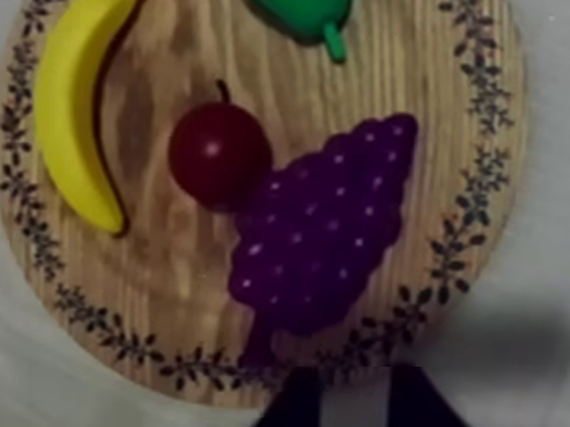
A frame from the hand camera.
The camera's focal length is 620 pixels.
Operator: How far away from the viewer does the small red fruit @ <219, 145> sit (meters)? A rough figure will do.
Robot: That's 0.29 m.
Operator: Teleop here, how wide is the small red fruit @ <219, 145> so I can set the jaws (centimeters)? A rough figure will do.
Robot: Roughly 5 cm.
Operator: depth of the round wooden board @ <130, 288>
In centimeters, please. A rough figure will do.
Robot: Somewhere near 35 cm.
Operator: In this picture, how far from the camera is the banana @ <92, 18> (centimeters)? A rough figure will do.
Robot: About 32 cm.
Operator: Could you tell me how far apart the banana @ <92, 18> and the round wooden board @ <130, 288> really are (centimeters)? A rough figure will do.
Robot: 16 cm or so.
